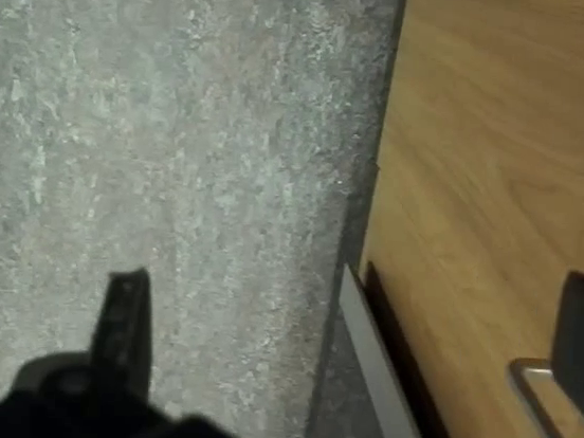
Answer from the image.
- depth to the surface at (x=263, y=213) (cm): 94
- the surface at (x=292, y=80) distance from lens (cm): 88
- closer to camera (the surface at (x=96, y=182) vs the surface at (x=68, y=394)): surface at (x=68, y=394)
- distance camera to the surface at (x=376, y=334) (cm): 66
